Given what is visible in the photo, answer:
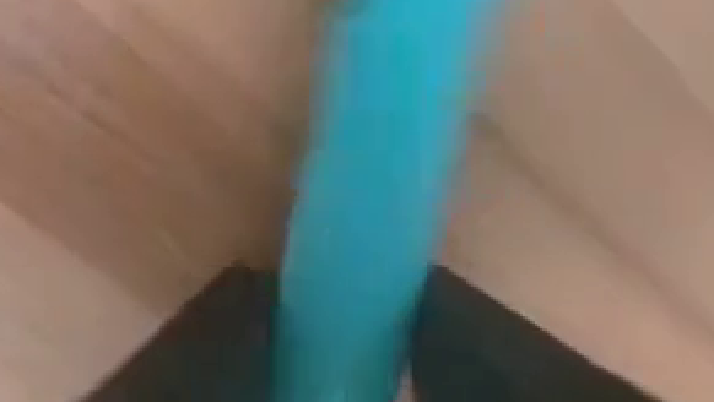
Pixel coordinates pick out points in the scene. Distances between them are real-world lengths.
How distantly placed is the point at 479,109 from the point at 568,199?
0.059 feet

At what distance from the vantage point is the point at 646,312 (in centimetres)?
11.9

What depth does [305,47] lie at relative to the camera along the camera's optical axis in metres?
0.099

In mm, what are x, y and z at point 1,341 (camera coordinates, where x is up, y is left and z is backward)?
(-20, 49, -107)

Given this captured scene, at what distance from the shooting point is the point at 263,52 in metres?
0.099

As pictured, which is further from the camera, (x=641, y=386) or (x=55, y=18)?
(x=641, y=386)

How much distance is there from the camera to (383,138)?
0.088m

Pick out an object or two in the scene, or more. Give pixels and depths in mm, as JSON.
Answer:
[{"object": "teal marker", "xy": [391, 87], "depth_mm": 87}]

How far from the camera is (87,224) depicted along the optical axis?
0.103 meters

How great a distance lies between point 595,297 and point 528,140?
0.026 metres

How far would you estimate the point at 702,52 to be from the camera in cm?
10.7

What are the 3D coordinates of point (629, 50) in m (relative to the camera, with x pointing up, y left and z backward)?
(0.019, -0.034, -0.106)

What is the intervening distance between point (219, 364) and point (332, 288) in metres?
0.021

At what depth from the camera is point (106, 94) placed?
0.320ft

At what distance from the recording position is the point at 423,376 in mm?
98

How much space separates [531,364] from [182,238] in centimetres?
4.9

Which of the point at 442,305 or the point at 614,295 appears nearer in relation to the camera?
the point at 442,305
